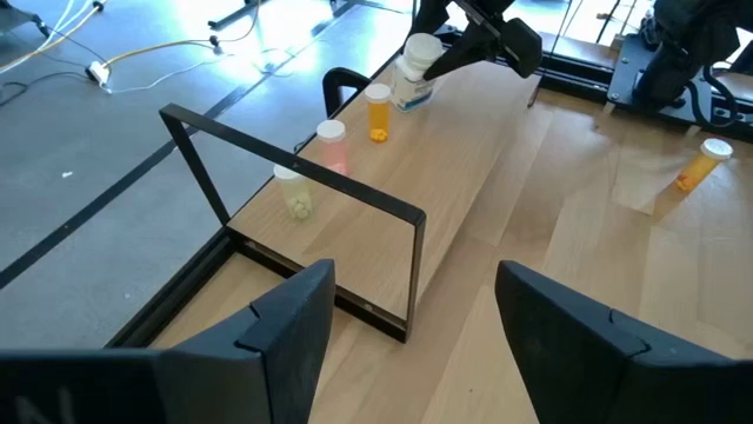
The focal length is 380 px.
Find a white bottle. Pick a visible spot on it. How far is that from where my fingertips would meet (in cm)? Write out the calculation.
Where the fingertips would meet: at (414, 282), depth: about 11.0 cm
White bottle: at (421, 52), depth: about 41.2 cm
Ahead = object depth - fingertip depth = 41.2 - 11.0 = 30.2 cm
Right of the fingertips: about 3.6 cm
Down from the fingertips: about -19.6 cm
Straight-line distance = sqrt(ahead^2 + right^2 + down^2) = sqrt(30.2^2 + 3.6^2 + (-19.6)^2) = 36.2 cm
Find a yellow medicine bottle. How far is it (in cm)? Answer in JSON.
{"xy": [714, 153], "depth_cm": 40.1}
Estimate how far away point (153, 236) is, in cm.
136.9
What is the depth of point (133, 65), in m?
2.074
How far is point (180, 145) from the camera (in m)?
0.287
